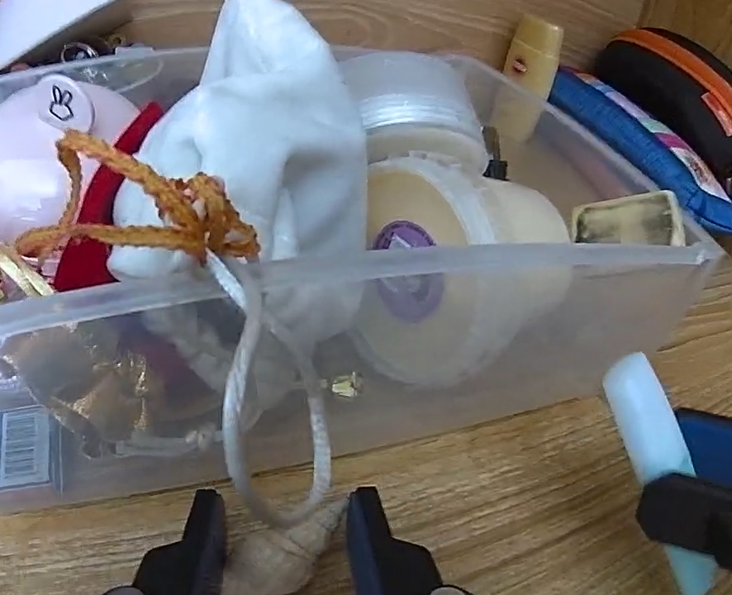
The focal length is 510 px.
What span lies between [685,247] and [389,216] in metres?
0.09

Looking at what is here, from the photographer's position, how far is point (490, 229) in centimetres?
12.4

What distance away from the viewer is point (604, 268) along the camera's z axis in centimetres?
10.9

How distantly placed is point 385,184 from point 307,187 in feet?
0.12

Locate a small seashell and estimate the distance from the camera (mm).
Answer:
(282, 559), 109 mm

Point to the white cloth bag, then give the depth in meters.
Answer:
(282,115), 0.098 meters

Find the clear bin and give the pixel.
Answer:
(652,306)

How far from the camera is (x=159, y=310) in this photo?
7.5 centimetres

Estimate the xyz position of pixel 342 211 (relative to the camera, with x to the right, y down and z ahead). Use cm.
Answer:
(-0.5, -1.9, 11.4)

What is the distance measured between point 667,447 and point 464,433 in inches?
2.84

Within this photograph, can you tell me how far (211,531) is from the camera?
92 mm

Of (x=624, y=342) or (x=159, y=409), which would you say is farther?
(x=624, y=342)

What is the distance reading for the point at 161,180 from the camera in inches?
2.47

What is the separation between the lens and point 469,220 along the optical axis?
0.12m

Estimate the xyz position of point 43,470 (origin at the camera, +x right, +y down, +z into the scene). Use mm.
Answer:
(-75, 39, 97)

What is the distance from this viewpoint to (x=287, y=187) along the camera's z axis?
3.93 inches

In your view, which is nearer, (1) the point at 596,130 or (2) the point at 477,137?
(2) the point at 477,137

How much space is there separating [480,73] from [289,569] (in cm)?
22.4

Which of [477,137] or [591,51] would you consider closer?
[477,137]

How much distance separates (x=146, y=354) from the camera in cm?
8.3
